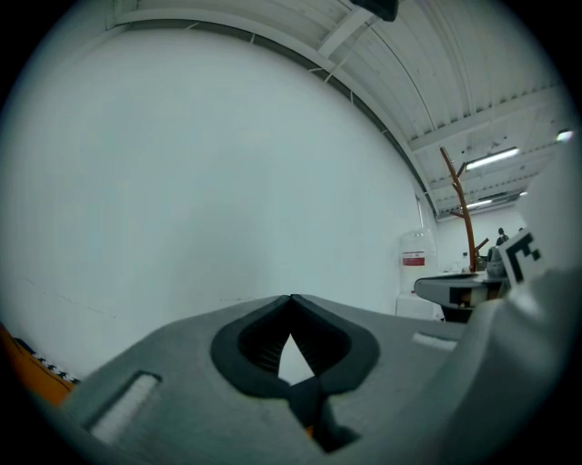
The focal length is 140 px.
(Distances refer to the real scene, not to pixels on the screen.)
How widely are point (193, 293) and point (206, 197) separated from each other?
24.3cm

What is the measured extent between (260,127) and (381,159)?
1.16 meters

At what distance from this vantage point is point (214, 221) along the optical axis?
324 mm

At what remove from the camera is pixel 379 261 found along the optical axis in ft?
2.33

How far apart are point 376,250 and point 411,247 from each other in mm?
418

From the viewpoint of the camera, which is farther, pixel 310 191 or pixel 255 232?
pixel 310 191

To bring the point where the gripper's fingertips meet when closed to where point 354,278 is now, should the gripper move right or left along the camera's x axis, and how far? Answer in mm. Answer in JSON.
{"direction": "right", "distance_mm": 271}

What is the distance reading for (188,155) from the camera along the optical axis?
30.7 centimetres

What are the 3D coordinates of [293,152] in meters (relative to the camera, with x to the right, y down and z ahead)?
(0.007, -0.305, 0.503)

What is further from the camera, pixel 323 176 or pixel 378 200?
pixel 378 200

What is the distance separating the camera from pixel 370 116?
123.3 centimetres

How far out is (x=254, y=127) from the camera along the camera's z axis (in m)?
0.43

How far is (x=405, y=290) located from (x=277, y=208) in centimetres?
112.2

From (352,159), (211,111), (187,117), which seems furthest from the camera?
(352,159)

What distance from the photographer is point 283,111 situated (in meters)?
0.53

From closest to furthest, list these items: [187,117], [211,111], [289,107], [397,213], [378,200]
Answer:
[187,117] → [211,111] → [289,107] → [378,200] → [397,213]

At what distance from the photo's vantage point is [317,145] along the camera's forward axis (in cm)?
59.0

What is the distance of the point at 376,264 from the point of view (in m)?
0.69

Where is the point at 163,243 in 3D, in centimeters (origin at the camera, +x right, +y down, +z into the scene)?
(-30.0, 3.5, 25.2)

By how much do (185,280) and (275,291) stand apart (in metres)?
0.24

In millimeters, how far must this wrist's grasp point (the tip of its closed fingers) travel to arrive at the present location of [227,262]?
276

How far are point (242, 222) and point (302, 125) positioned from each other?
55.3cm

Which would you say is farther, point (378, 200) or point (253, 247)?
point (378, 200)

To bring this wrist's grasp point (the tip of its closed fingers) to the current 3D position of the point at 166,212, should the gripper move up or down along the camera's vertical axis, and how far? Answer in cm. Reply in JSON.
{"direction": "up", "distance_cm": 9.5}

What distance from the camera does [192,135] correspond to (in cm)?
31.7

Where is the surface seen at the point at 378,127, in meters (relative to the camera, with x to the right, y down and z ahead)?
(1.115, -1.305, 1.349)

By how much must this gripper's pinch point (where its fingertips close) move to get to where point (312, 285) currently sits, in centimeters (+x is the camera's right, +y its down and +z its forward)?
(6.2, 13.9, 33.4)
